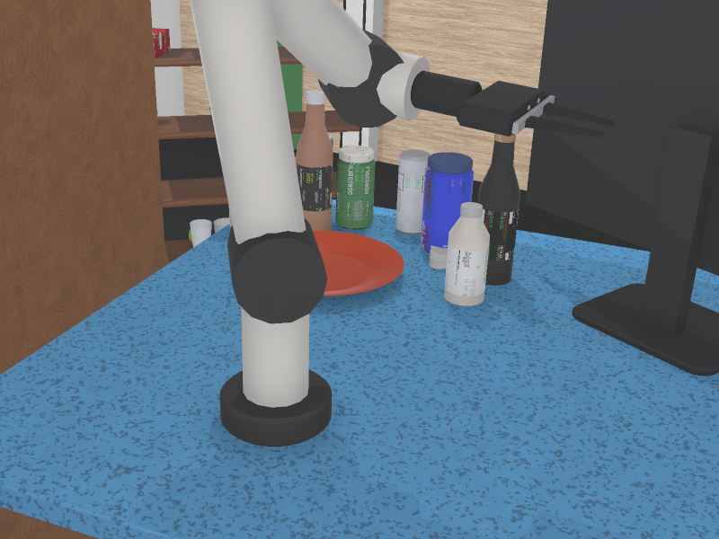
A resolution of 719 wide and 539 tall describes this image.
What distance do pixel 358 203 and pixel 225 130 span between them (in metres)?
0.681

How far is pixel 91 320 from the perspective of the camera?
1.226 m

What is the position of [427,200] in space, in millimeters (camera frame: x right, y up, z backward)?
(106, 107, -1441)

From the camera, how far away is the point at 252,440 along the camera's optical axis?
971mm

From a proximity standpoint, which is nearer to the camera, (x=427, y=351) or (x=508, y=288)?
(x=427, y=351)

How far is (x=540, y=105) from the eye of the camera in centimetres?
99.8

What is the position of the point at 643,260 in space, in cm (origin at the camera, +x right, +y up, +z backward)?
(45.2, 1.4, -147.4)

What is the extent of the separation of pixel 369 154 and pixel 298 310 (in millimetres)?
637

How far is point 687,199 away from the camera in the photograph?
115.3 cm

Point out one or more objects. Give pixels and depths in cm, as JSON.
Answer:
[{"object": "bottle", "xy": [315, 164], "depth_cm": 148.7}, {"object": "cylinder", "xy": [438, 258], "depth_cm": 141.0}]

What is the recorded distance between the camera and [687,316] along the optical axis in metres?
1.271

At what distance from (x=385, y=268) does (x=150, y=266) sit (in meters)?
0.658

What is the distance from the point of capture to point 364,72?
1.006m

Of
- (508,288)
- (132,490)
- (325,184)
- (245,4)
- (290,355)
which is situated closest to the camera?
(245,4)

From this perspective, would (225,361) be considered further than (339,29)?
Yes

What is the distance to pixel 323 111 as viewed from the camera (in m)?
1.474

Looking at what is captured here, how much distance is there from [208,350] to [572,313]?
504mm

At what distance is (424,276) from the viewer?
139.2 centimetres
